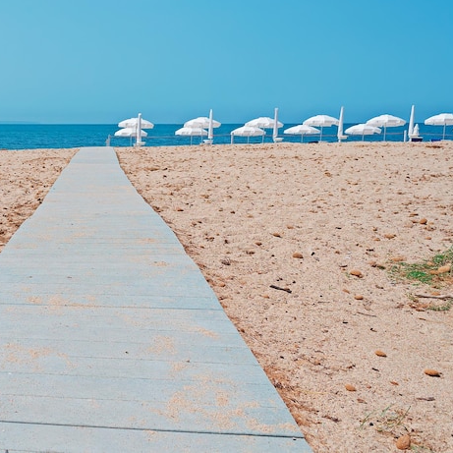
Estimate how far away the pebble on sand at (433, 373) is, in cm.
339.5
